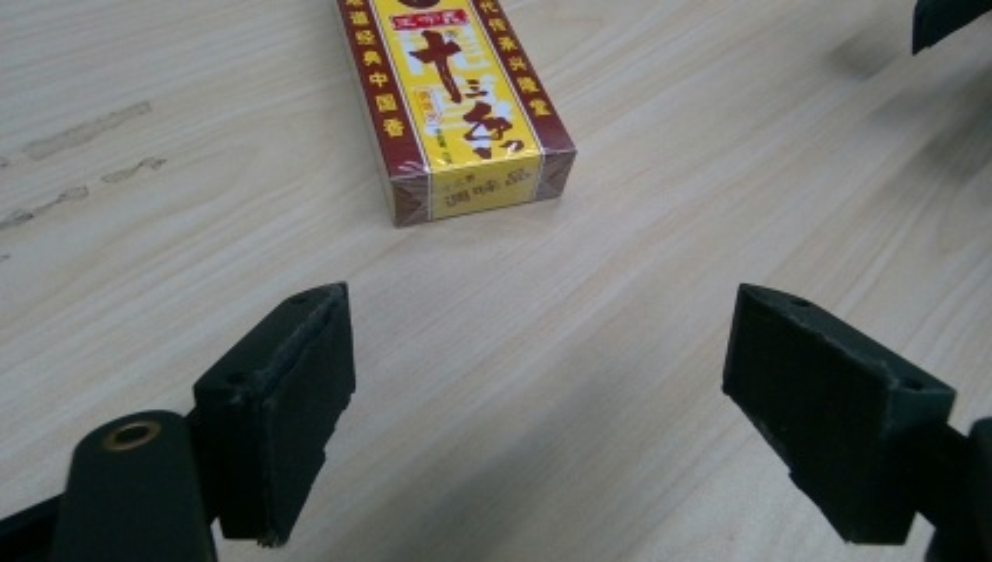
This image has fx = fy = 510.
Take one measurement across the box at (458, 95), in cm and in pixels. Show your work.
True size ≈ 5.8 cm
Endpoints: (371, 118), (537, 76)
Size in pixels = √((537 - 371)² + (118 - 76)²) = 171 px
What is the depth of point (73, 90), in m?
0.180
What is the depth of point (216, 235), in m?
0.159
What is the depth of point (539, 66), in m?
0.213
